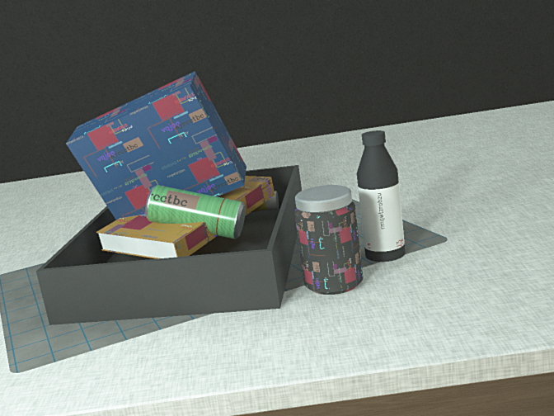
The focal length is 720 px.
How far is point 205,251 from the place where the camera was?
42.65 inches

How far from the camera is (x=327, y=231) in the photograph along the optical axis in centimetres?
85.0

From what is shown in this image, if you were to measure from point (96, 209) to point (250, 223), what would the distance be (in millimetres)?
393

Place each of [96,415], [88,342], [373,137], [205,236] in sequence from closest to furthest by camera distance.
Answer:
1. [96,415]
2. [88,342]
3. [373,137]
4. [205,236]

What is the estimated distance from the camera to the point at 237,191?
1071mm

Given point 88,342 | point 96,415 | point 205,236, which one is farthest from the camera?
point 205,236

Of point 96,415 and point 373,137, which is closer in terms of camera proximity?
point 96,415

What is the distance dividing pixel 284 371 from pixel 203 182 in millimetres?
382

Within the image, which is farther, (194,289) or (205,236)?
(205,236)

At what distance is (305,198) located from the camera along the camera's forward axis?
2.827 feet

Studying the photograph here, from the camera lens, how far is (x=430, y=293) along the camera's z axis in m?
0.851

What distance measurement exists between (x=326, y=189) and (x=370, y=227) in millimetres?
102

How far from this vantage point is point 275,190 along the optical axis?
4.037 feet

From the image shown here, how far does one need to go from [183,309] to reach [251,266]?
10.5 cm

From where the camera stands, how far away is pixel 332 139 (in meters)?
1.722

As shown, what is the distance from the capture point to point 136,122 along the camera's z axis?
0.983m

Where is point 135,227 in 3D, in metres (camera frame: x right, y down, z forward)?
(-0.201, 0.028, 1.012)

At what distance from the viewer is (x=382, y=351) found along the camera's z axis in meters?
0.737

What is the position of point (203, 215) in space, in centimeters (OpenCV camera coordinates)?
(-10.1, 1.0, 98.1)

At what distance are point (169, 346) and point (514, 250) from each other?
0.460m

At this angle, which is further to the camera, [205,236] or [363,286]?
[205,236]

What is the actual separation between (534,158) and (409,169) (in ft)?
0.736

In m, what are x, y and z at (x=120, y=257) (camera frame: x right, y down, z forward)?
(-0.244, 0.077, 1.111)
